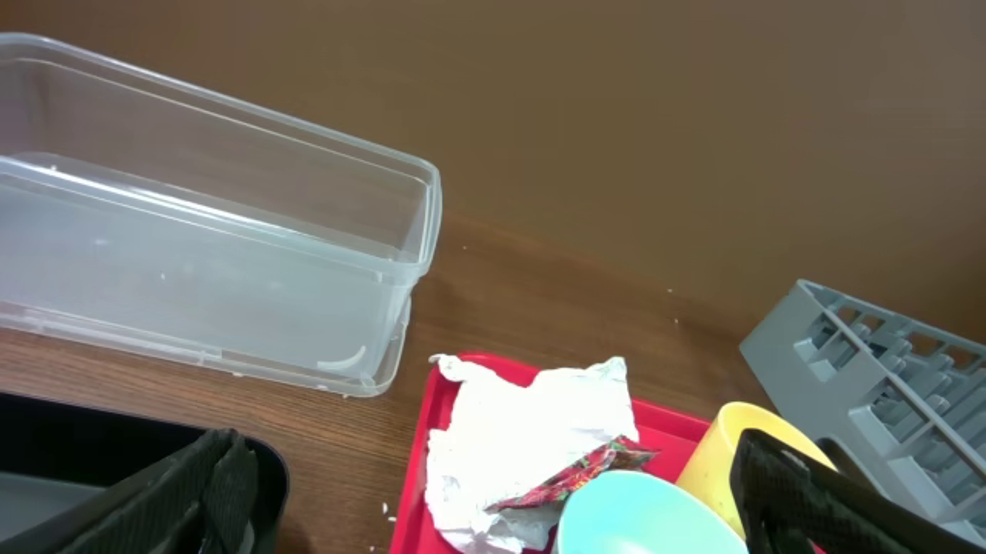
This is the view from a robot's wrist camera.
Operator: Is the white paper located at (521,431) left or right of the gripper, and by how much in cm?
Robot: right 1.8
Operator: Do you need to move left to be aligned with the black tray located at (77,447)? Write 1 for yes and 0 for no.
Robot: 1
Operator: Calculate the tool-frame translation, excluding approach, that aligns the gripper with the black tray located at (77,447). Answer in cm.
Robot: left 18.0 and down 8.8
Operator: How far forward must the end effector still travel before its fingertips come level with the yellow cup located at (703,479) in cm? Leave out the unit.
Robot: 13.7
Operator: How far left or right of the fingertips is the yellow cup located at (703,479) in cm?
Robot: right 12.2
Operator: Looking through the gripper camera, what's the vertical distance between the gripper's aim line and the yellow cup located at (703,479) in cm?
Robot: down 15.9
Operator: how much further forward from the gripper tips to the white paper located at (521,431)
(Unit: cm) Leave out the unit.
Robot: 17.0
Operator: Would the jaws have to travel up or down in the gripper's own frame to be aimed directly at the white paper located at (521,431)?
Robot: down
